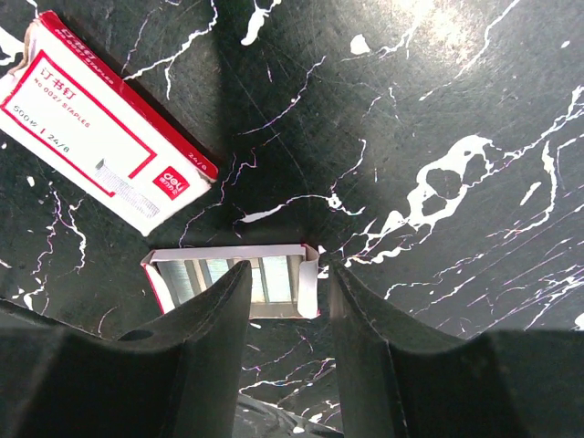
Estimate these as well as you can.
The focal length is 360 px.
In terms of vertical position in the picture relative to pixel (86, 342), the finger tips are further up.
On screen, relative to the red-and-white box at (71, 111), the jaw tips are lower.
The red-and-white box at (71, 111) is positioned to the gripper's left.
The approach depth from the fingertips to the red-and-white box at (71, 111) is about 1.7 centimeters.
